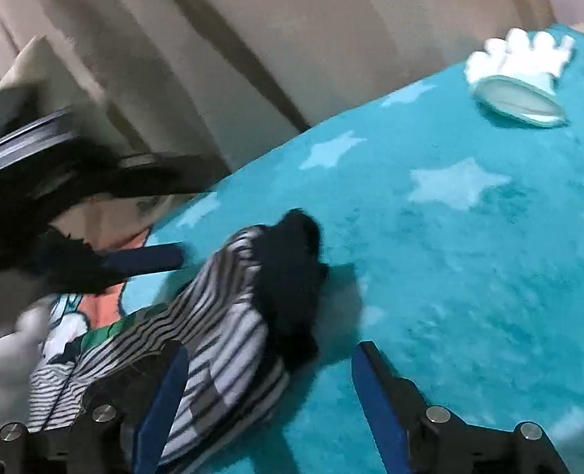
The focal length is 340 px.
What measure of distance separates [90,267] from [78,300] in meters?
0.298

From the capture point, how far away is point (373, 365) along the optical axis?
0.329 ft

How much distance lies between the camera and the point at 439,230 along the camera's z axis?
0.165 metres

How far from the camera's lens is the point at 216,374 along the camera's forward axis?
0.411 ft

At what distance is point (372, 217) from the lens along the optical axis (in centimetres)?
20.0

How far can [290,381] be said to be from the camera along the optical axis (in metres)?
0.147

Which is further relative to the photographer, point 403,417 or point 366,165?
point 366,165

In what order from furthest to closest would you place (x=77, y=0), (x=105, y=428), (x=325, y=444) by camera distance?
(x=77, y=0)
(x=325, y=444)
(x=105, y=428)

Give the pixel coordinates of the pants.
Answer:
(215, 342)

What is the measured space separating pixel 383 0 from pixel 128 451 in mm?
382

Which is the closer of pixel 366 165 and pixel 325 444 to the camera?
pixel 325 444

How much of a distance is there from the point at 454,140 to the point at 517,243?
4.05 inches

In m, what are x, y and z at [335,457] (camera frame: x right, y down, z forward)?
(0.018, 0.084, 0.108)

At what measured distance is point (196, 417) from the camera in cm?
11.8

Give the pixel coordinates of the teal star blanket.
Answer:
(468, 292)

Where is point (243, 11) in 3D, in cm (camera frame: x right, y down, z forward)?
(-4.3, -22.4, 27.6)

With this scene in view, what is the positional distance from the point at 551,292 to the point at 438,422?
8.3 cm

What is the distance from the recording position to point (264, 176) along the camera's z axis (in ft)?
1.058

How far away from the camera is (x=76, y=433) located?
58mm
